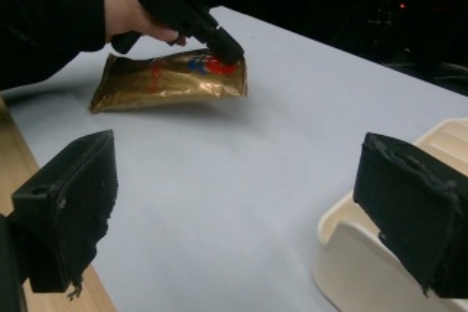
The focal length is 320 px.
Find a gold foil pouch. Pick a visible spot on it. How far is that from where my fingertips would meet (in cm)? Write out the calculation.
Where the fingertips would meet: at (229, 154), depth: about 11.2 cm
Gold foil pouch: at (186, 76), depth: about 36.5 cm
Ahead = object depth - fingertip depth = 36.5 - 11.2 = 25.3 cm
Right of the fingertips: about -2.9 cm
Down from the fingertips: about -7.4 cm
Distance = sqrt(ahead^2 + right^2 + down^2) = sqrt(25.3^2 + (-2.9)^2 + (-7.4)^2) = 26.5 cm
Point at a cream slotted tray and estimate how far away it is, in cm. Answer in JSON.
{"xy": [364, 281], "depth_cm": 17.2}
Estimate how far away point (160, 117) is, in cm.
38.8
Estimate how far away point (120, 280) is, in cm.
22.7
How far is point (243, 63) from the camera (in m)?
0.37
